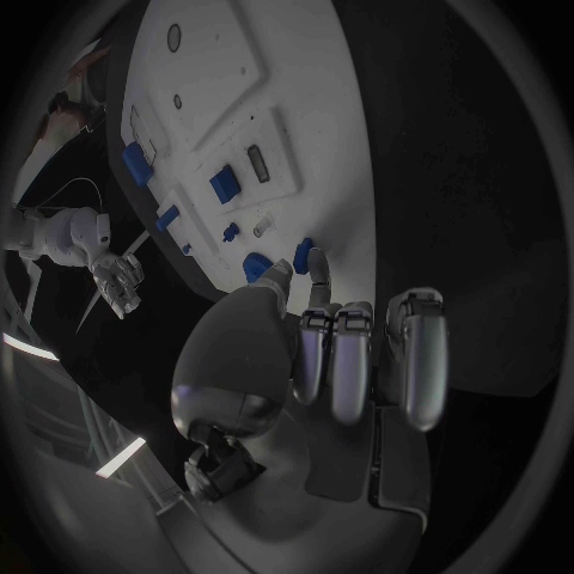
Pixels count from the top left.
Tell me the distance from the viewpoint to the surface at 364,232. Give it in inches.
Roughly 4.5 in from the viewpoint.
Tell me the distance from the viewpoint to the surface at 256,215. Give it in inches.
Roughly 6.5 in from the viewpoint.
Tell me the distance from the viewpoint to the surface at 203,153. Give it in inches.
Roughly 5.3 in from the viewpoint.
Tell me the distance from the viewpoint to the surface at 220,164. Give it in inches.
Roughly 4.9 in from the viewpoint.
Tell me the distance from the viewpoint to the surface at 364,188. Give it in inches.
Roughly 3.6 in from the viewpoint.
